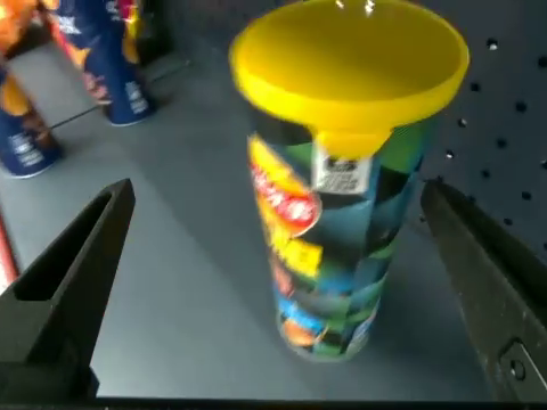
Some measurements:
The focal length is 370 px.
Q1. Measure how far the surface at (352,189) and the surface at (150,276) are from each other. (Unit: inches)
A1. 9.2 in

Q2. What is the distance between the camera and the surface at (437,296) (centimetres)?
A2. 28.4 cm

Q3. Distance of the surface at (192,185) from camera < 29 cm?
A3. Nope

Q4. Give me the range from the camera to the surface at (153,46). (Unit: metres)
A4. 0.509 m

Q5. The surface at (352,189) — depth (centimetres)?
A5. 12.3 cm

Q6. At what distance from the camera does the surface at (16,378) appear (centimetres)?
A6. 6.1 cm

